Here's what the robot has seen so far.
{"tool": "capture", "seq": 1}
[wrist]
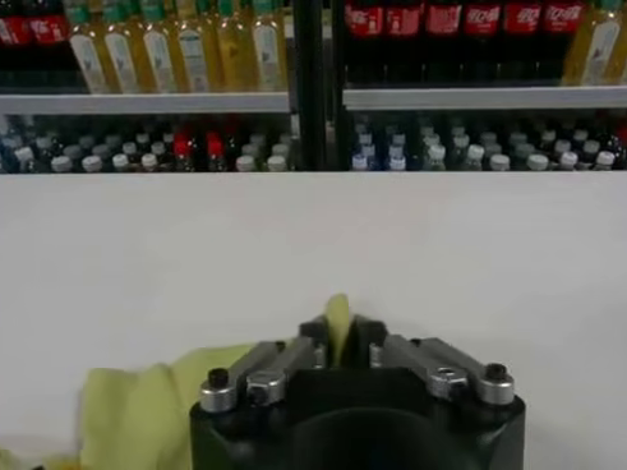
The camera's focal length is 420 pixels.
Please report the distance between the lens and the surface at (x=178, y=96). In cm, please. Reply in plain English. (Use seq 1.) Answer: Its depth is about 86 cm.
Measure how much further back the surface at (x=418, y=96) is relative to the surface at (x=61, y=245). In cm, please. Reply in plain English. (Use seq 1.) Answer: About 50 cm further away.
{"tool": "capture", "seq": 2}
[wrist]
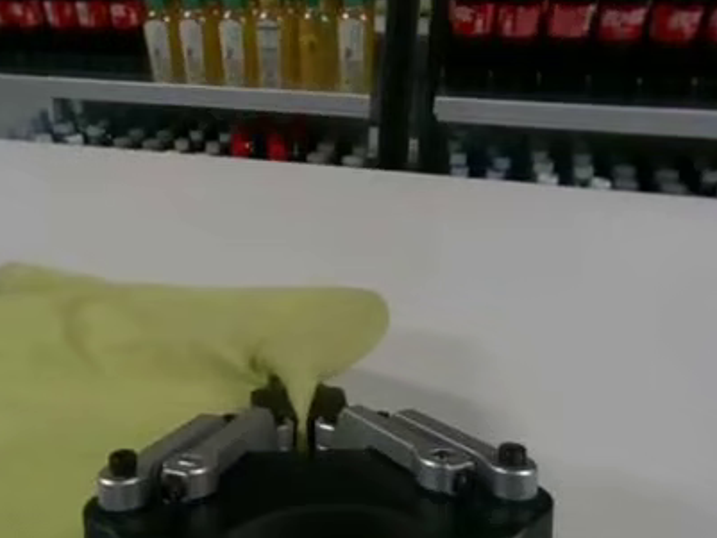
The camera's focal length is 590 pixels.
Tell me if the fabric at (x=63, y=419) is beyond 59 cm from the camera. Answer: No
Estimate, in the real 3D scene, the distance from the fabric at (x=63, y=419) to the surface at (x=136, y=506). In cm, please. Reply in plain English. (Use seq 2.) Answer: Somewhere around 13 cm.
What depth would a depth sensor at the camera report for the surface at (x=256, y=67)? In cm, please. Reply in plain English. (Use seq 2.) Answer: Somewhere near 104 cm.
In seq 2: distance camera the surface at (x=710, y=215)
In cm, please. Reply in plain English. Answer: Roughly 48 cm from the viewpoint.
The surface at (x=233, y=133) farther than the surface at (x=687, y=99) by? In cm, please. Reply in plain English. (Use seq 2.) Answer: The surface at (x=233, y=133) is 21 cm farther back.
